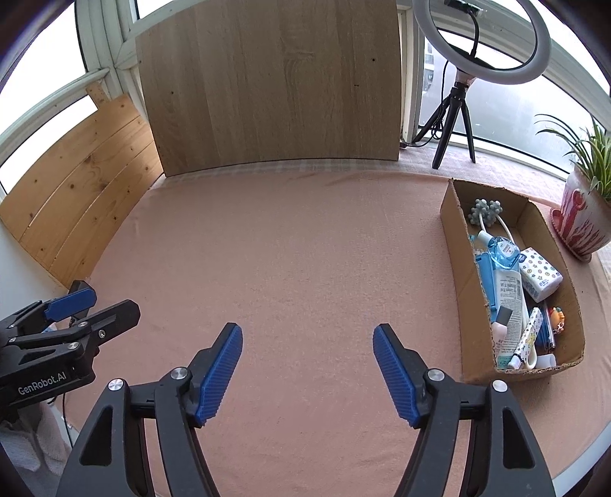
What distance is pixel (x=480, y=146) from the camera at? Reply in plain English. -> Roughly 43.9 cm.
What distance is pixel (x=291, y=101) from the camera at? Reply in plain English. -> Roughly 36.1 cm.
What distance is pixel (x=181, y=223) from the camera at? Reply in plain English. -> Roughly 36.7 cm.
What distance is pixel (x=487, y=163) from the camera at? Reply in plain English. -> Roughly 41.1 cm.
